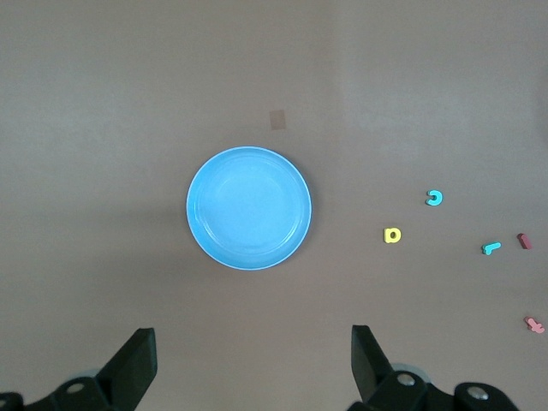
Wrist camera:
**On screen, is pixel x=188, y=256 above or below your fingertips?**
above

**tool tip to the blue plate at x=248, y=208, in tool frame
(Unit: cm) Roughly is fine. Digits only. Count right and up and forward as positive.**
[-4, 3, 38]

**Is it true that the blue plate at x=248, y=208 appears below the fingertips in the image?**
no

